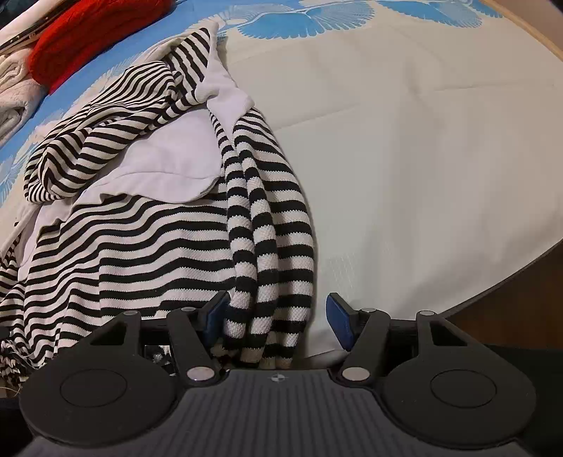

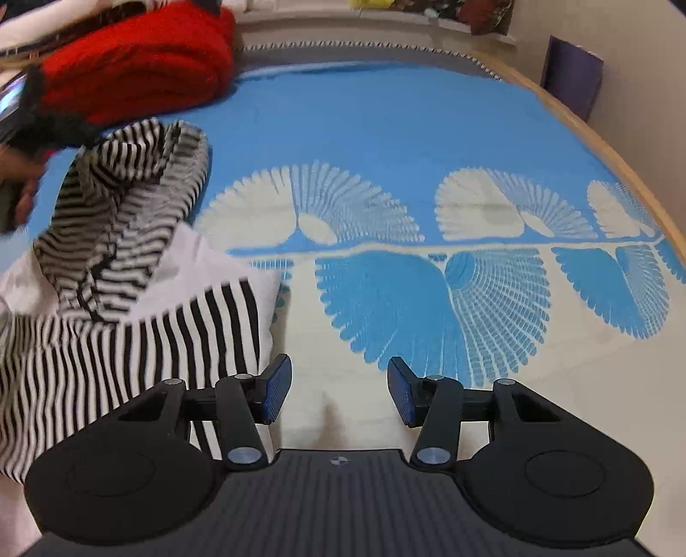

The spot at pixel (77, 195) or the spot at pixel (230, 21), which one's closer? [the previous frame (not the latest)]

The spot at pixel (77, 195).

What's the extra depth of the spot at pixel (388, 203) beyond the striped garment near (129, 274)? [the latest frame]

Close to 0.086 m.

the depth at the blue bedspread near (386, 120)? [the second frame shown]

0.516 m from the camera.

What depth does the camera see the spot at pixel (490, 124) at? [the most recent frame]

The spot at pixel (490, 124) sits about 0.540 m away.

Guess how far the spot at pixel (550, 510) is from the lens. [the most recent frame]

I'd say 0.035 m.

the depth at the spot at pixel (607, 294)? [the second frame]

Approximately 0.314 m.

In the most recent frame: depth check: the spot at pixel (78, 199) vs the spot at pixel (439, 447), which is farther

It's the spot at pixel (78, 199).

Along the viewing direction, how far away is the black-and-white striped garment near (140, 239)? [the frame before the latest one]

The black-and-white striped garment near (140, 239) sits about 0.209 m away.

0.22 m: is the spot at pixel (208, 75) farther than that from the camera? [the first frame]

yes

